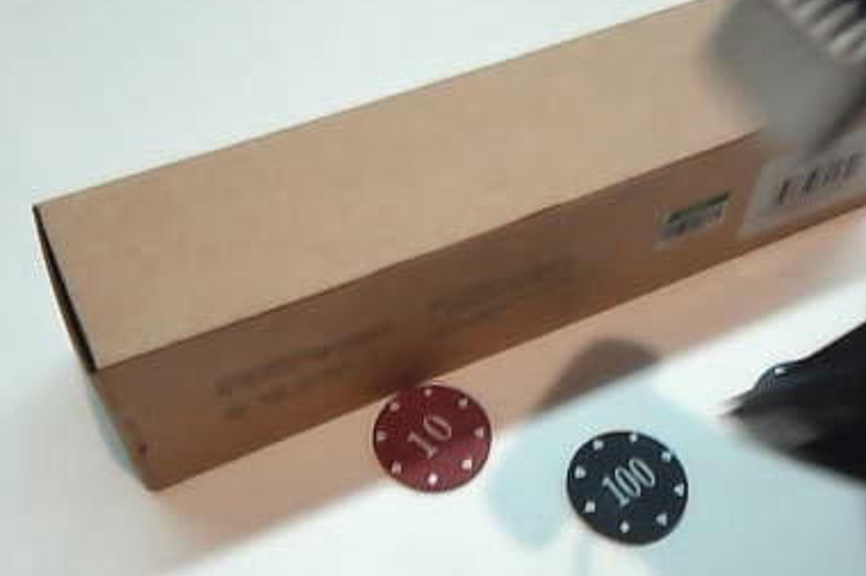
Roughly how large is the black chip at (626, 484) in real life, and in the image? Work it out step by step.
Real size ≈ 3.8 cm
Endpoints: (573, 458), (683, 513)
Size in the image = √((683 - 573)² + (513 - 458)²) = 123 px
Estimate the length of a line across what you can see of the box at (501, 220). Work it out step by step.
Real size ≈ 8.9 cm
Endpoints: (446, 81), (545, 331)
Size in the image = √((545 - 446)² + (331 - 81)²) = 269 px
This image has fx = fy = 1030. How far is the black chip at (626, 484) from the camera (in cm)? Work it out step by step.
Distance = focal length × real size / size in the image = 1030 × 3.8 / 123 = 31.8 cm
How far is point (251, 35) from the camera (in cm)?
43.6
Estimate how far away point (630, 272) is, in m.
0.355
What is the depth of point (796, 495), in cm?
33.2
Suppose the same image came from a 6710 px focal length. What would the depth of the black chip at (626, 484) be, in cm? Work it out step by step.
Distance = focal length × real size / size in the image = 6710 × 3.8 / 123 = 207.3 cm
